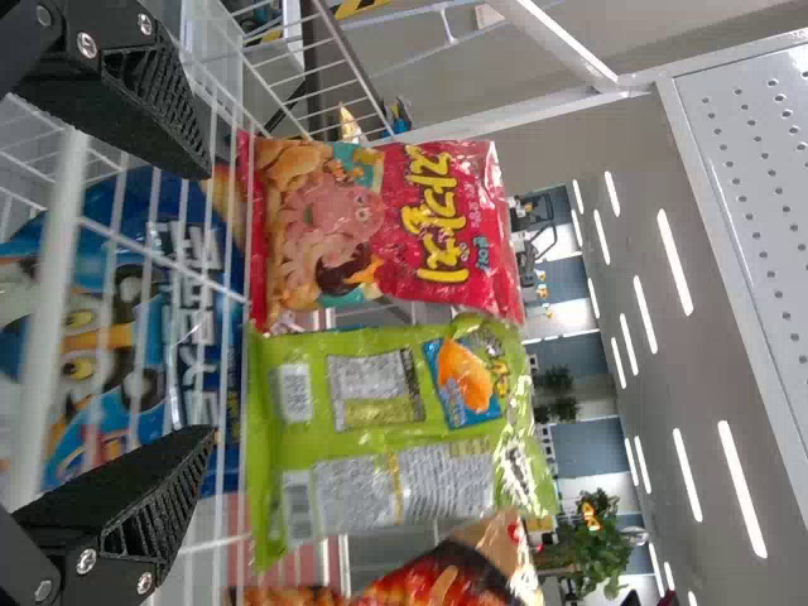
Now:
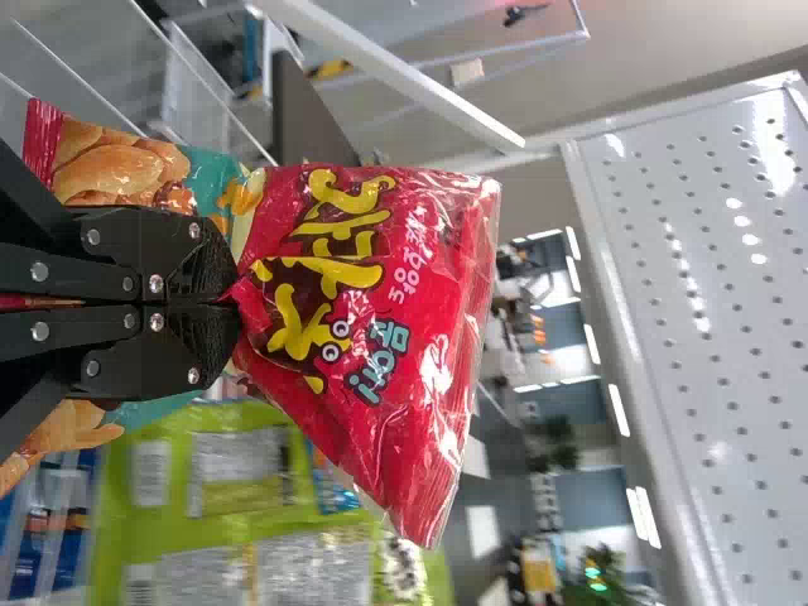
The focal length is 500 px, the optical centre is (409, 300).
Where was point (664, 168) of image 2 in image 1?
[765, 105]
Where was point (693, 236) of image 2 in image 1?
[796, 172]
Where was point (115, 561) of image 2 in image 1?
[269, 469]
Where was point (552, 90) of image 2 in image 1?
[579, 33]
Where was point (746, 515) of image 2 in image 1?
out of view
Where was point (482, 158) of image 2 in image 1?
[577, 96]
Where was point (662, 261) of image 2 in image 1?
[764, 197]
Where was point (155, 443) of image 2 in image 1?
[296, 366]
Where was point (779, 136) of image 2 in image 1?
out of view
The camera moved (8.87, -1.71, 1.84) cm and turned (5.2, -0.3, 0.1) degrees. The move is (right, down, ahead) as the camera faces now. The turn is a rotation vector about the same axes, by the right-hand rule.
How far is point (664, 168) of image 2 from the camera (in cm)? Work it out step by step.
In image 1: (765, 105)
Lens distortion: small
Without the rotation = (765, 105) rotated by (-5.2, 0.3, -0.1) degrees = (758, 154)
Parallax in x = 758 − 664 = 94 px
Pixels from centre = 758 − 409 = 349 px
Depth = (focal length × move right − pixels from centre × move ahead) / parallax = (500 × 8.87 − 349 × 1.84) / 94 = (4435 − 642.16) / 94 = 3792.84 / 94 = 40.3 cm
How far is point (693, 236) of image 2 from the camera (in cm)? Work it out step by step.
In image 1: (796, 172)
Lens distortion: small
Without the rotation = (796, 172) rotated by (-5.2, 0.3, -0.1) degrees = (793, 218)
Parallax in x = 793 − 693 = 100 px
Pixels from centre = 793 − 409 = 384 px
Depth = (focal length × move right − pixels from centre × move ahead) / parallax = (500 × 8.87 − 384 × 1.84) / 100 = (4435 − 706.56) / 100 = 3728.44 / 100 = 37.3 cm
